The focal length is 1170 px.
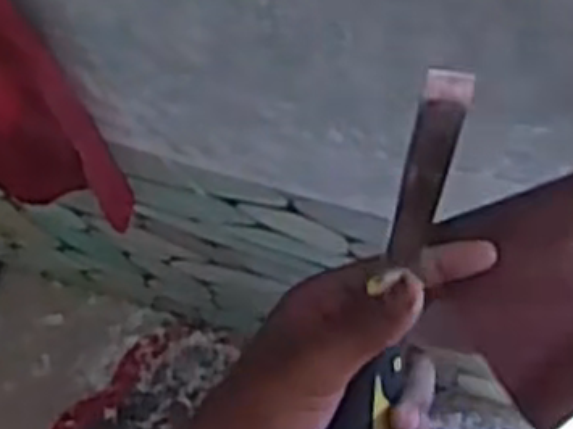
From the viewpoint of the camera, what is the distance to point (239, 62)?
73.0 centimetres

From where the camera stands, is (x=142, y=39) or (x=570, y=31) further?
(x=142, y=39)

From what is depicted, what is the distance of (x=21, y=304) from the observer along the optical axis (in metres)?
1.967

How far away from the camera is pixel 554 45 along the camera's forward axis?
0.585 m

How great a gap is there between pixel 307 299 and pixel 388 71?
0.203m

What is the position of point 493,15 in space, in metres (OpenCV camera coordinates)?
(0.102, -0.099, 0.574)

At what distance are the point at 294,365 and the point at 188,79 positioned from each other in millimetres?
380

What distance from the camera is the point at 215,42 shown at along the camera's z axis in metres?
0.717

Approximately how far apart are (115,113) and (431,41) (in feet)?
1.203

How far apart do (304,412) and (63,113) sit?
524mm

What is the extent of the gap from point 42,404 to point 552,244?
5.195ft

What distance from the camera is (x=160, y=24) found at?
0.719m

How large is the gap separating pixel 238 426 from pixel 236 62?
0.310m

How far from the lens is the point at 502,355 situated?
51.0 cm

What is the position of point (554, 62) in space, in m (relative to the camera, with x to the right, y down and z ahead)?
(0.140, -0.080, 0.606)

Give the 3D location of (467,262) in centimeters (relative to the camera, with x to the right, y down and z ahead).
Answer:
(7.8, 2.0, 50.0)

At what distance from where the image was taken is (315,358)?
0.477 m

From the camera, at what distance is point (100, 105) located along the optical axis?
0.907 meters

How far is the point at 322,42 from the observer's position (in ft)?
2.183
